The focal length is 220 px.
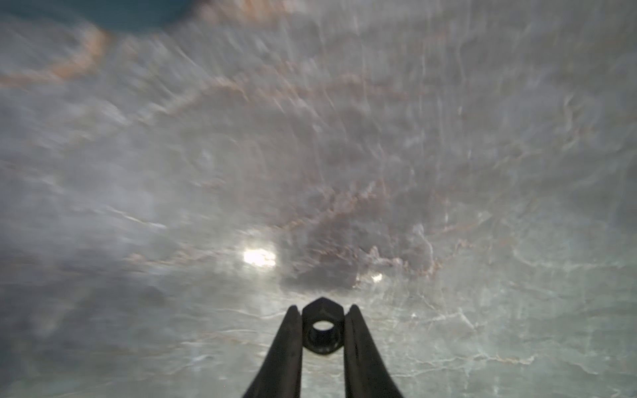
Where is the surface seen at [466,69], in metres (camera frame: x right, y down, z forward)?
(0.067, -0.053, 0.101)

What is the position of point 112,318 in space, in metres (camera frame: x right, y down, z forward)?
(-0.113, 0.064, 0.123)

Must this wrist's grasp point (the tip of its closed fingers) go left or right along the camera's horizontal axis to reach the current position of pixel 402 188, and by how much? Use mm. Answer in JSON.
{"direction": "right", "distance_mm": 41}

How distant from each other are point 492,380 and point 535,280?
0.061 metres

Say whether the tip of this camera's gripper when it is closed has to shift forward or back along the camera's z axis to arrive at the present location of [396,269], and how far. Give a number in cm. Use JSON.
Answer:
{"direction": "forward", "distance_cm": 2.2}

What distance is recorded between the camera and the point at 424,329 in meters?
0.123

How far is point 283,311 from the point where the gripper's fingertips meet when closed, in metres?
0.034

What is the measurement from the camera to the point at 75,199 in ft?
0.365

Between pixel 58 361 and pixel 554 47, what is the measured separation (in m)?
0.297

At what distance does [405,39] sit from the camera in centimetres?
9.9

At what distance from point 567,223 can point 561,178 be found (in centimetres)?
2.3

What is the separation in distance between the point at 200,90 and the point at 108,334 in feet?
0.444

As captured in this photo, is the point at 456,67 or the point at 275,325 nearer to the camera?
the point at 456,67

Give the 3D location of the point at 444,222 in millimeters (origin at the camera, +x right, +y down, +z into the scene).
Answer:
(64, 13, 113)

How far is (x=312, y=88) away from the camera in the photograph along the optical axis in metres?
0.102

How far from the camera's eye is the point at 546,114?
4.10 inches

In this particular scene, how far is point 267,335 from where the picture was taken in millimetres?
124

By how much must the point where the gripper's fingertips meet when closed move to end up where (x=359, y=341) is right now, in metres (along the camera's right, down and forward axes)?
(0.011, -0.013, -0.033)

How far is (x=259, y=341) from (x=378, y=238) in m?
0.085

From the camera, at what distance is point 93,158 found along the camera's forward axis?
0.108 m

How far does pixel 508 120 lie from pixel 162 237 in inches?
7.00

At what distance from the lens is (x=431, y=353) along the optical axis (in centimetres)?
12.6

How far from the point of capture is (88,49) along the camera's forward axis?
100 mm
